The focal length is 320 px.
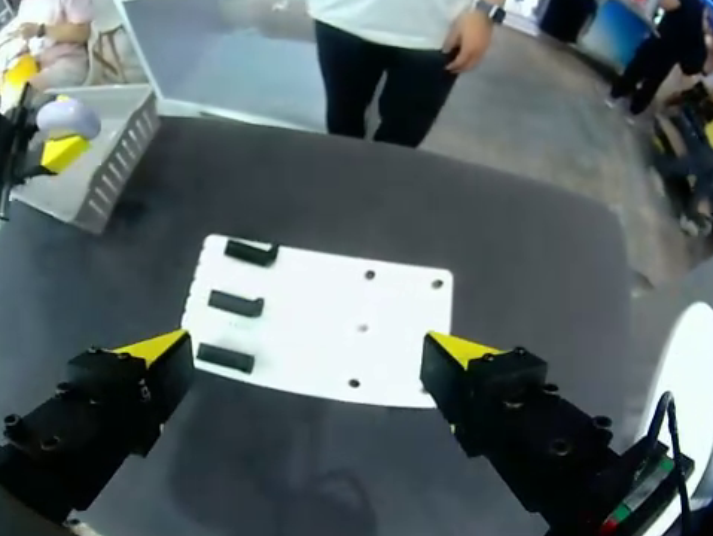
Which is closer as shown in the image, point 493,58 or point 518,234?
point 518,234

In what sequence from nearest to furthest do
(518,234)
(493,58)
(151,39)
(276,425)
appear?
(276,425), (518,234), (151,39), (493,58)

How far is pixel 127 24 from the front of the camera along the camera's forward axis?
2.616 feet

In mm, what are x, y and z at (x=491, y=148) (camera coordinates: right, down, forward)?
(648, -536, 1304)

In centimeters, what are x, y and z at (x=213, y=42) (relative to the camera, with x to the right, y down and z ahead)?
(-82.8, -132.9, 137.4)

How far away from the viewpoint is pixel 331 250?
362 mm

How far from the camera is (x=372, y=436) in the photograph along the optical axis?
303 millimetres

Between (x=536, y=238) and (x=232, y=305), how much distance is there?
0.397 meters

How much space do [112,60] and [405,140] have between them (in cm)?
208.0

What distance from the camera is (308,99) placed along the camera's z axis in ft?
4.219

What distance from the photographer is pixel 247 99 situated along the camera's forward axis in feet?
4.165

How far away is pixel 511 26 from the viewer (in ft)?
5.854

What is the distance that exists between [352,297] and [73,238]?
0.412 meters

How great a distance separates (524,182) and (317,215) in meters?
0.316

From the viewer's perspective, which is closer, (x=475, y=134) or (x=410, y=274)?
(x=410, y=274)

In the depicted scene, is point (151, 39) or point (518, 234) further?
point (151, 39)

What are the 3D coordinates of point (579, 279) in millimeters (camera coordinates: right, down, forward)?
(327, 28, 376)

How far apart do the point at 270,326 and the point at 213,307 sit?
64 mm

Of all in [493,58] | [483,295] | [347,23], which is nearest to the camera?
[483,295]

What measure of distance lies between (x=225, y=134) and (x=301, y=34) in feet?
5.274

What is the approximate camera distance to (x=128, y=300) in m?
0.314

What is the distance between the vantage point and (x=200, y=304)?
0.322 meters

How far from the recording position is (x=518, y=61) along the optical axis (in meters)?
1.601
